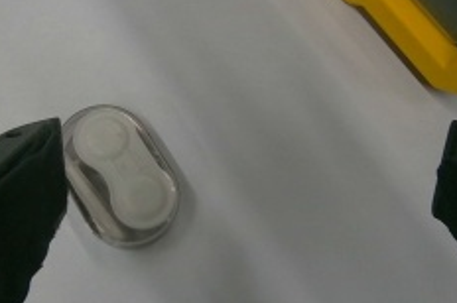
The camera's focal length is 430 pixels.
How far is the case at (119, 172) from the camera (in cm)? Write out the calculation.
Real size ≈ 6.2 cm
Edges: (97, 106), (144, 244)
Size in the image = √((144 − 97)² + (244 − 106)²) = 146 px
Depth = focal length × real size ÷ size in the image = 430 × 6.2 ÷ 146 = 18.3 cm
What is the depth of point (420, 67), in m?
0.226
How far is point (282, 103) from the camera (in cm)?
22.2
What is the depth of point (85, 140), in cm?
18.3
